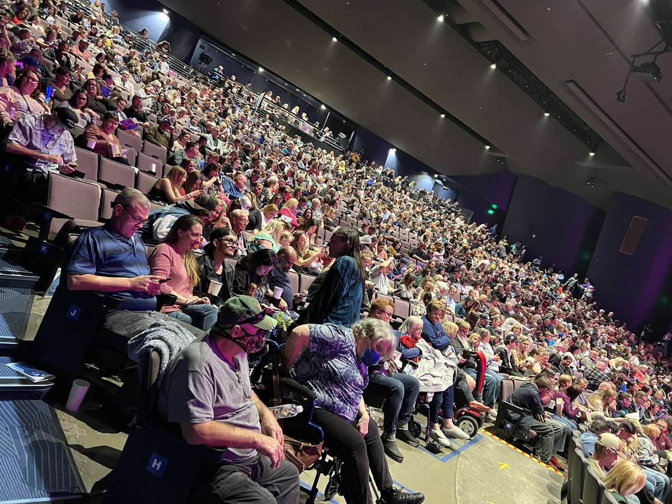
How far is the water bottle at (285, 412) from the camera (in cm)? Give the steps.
Edges: (272, 413), (303, 408)
Physical size ≈ 14.9 cm
Size in pixels = √((303 − 272)² + (413 − 408)²) = 31 px
Focal length ≈ 470 px
Depth = focal length × physical size / size in pixels = 470 × 14.9 / 31 = 225.9 cm
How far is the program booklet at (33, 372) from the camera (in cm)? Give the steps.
Edges: (8, 363), (49, 380)
Physical size ≈ 22.6 cm
Size in pixels = √((49 − 8)² + (380 − 363)²) = 44 px
Depth = focal length × physical size / size in pixels = 470 × 22.6 / 44 = 241.4 cm
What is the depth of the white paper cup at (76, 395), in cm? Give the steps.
Edges: (82, 379), (72, 412)
Physical size ≈ 18.1 cm
Size in pixels = √((82 − 72)² + (412 − 379)²) = 34 px
Depth = focal length × physical size / size in pixels = 470 × 18.1 / 34 = 250.2 cm
